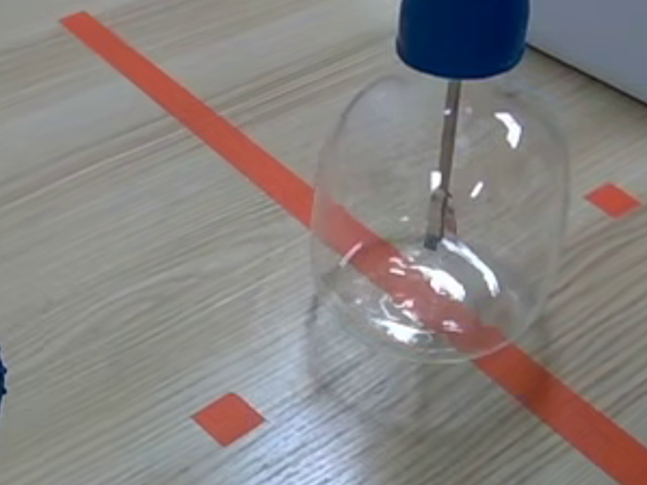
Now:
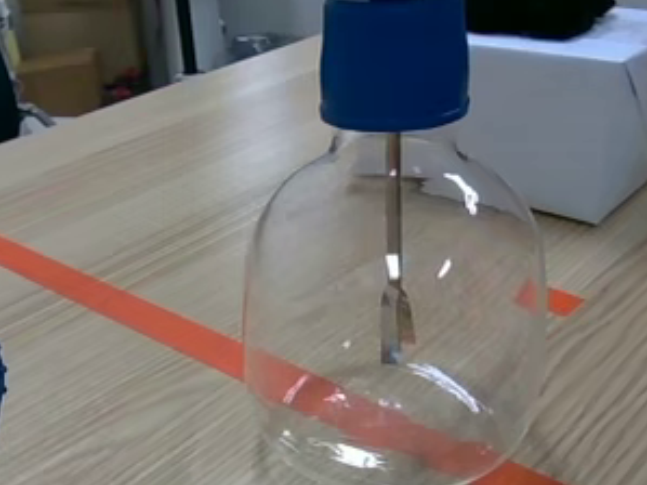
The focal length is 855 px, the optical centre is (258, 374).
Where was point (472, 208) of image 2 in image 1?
[513, 142]
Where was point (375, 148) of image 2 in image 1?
[434, 83]
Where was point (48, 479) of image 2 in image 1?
[147, 295]
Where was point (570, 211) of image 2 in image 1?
out of view
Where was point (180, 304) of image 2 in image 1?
[281, 149]
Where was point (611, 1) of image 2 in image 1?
out of view
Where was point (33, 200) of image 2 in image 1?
[173, 15]
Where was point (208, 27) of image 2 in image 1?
out of view
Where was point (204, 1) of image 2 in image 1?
out of view
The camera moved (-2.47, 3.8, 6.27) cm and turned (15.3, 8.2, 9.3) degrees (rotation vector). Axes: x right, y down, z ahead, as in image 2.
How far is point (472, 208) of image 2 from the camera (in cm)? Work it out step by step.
In image 1: (513, 142)
Lens distortion: small
Without the rotation = (513, 142) rotated by (-15.3, -8.2, -9.3) degrees = (357, 353)
Parallax in y = 353 - 208 = 145 px
Pixels from centre = 353 - 374 = -21 px
Depth = (focal length * move down - pixels from centre * move ahead) / parallax = (855 * 3.8 - (-21) * 6.27) / 145 = (3249 - (-131.67)) / 145 = 3380.67 / 145 = 23.3 cm
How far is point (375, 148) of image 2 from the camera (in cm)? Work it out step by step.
In image 1: (434, 83)
Lens distortion: small
Without the rotation = (434, 83) rotated by (-15.3, -8.2, -9.3) degrees = (275, 311)
Parallax in y = 311 - 148 = 163 px
Pixels from centre = 311 - 374 = -63 px
Depth = (focal length * move down - pixels from centre * move ahead) / parallax = (855 * 3.8 - (-63) * 6.27) / 163 = (3249 - (-395.01)) / 163 = 3644.01 / 163 = 22.4 cm
